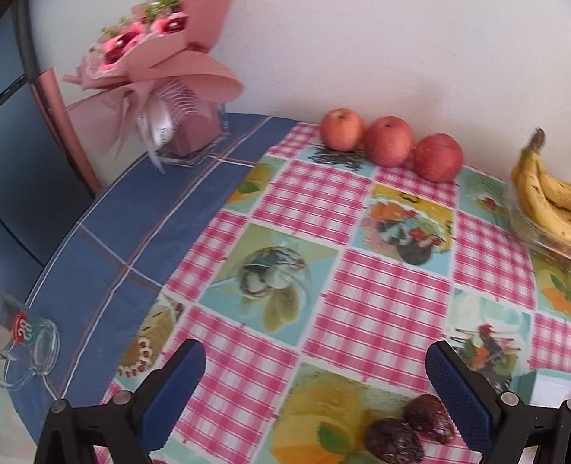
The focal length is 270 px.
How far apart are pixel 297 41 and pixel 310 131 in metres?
0.17

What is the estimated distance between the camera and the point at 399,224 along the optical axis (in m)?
0.29

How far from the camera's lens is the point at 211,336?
237mm

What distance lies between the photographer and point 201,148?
0.43m

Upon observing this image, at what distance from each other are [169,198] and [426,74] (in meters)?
0.43

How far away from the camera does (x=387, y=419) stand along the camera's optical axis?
15.4 cm

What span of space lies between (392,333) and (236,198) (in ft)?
0.83

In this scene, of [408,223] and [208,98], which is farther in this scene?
[408,223]

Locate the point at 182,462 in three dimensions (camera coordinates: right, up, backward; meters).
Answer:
(-0.101, -0.199, -0.156)

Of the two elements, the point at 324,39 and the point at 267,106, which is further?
the point at 267,106

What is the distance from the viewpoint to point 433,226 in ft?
0.94

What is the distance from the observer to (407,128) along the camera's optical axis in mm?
333

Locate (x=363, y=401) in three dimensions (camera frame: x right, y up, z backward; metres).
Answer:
(0.064, -0.142, -0.184)

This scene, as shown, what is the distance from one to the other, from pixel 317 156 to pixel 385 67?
188mm

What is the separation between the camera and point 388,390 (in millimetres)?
186

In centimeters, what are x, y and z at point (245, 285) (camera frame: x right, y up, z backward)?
(-4.2, -5.5, -26.9)

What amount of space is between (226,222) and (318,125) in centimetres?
26.8

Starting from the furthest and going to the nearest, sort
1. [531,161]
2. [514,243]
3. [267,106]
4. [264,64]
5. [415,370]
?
[267,106], [264,64], [514,243], [531,161], [415,370]

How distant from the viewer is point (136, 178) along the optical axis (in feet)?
1.41

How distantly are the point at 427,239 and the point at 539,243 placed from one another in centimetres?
16.4

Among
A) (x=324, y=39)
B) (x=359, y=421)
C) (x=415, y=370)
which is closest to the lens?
(x=359, y=421)

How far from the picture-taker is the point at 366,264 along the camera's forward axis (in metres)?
0.27

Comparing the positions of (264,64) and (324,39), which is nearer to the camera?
(324,39)
